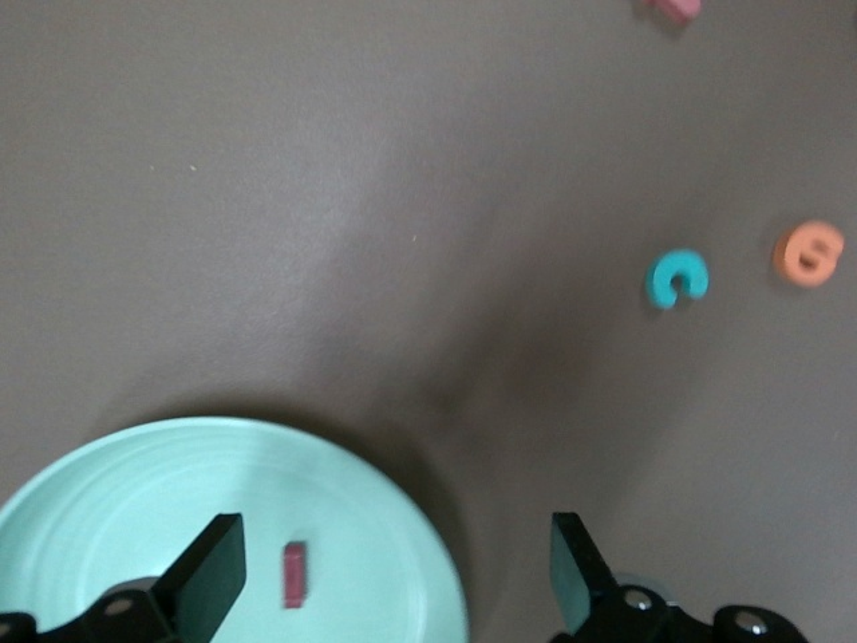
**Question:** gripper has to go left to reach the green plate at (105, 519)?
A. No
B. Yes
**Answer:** B

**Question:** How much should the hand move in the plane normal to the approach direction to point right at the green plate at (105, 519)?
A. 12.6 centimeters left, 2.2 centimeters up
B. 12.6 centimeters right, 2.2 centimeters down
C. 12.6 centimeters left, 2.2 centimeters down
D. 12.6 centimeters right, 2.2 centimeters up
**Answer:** C

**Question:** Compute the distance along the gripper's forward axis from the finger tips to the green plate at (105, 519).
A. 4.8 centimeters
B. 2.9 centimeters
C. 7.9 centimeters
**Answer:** A

